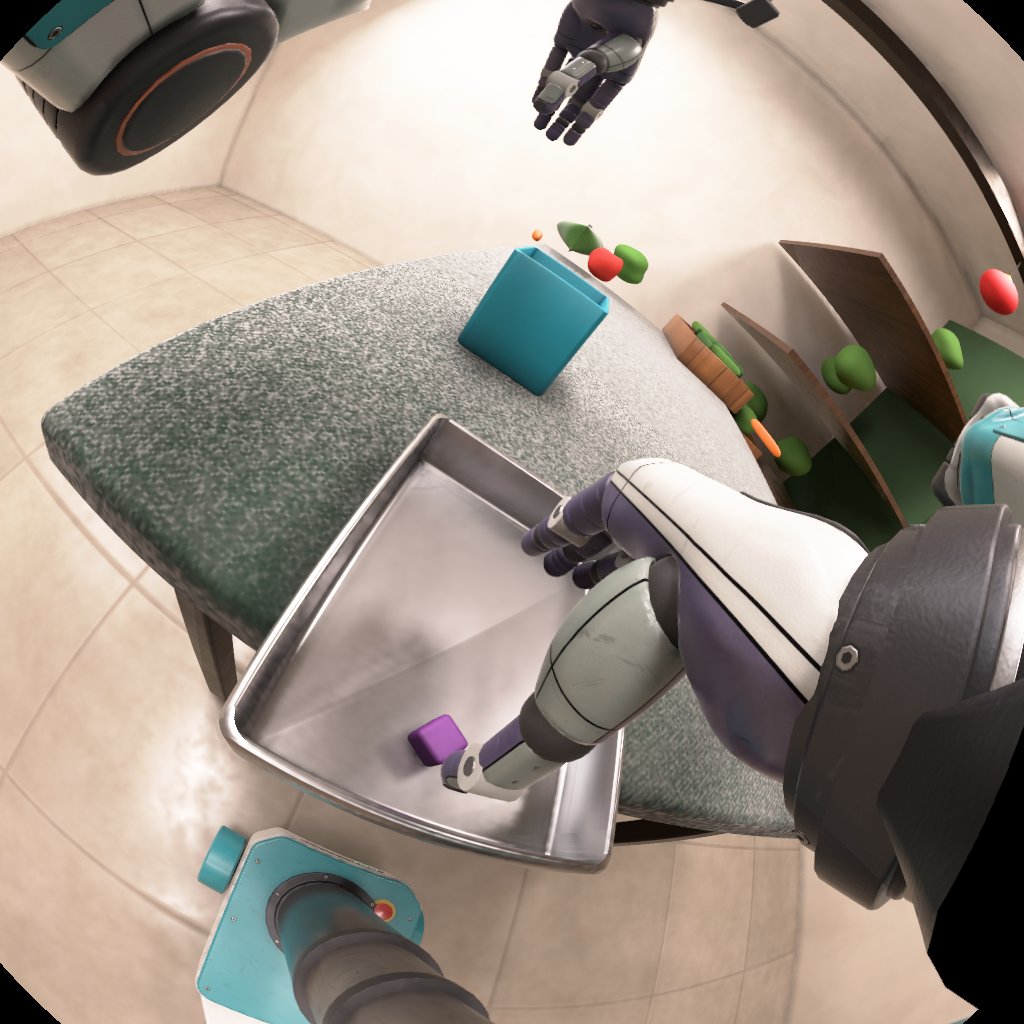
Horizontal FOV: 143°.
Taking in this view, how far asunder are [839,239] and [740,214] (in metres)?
0.73

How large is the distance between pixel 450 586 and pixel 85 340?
5.961 ft

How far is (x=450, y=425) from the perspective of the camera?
0.28 meters

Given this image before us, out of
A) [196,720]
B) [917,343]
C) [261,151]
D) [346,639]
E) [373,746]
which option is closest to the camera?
[373,746]

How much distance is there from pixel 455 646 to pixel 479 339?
37.3 centimetres

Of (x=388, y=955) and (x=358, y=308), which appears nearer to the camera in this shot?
(x=388, y=955)

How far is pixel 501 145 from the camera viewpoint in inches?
72.38

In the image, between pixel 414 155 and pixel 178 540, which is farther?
pixel 414 155

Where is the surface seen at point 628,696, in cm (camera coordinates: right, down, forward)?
(2.5, 3.9, 7.9)

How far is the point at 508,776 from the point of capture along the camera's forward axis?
98 mm

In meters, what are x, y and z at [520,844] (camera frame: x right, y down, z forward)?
(0.004, 0.174, 0.166)

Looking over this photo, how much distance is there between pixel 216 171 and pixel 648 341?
378.6 centimetres

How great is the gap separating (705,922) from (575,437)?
1715 mm

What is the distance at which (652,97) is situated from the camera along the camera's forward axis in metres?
1.44

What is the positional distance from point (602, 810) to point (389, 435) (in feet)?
0.95

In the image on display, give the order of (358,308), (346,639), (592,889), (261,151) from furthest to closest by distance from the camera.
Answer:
(261,151)
(592,889)
(358,308)
(346,639)

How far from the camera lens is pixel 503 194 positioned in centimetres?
205.3

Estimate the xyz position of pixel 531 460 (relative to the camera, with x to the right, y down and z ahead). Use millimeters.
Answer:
(19, -50, 401)

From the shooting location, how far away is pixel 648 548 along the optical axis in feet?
0.30

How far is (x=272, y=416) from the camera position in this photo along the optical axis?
0.829 feet

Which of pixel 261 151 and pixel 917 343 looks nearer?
pixel 917 343

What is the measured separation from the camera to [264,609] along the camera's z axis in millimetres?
179

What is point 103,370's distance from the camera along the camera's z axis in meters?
0.86
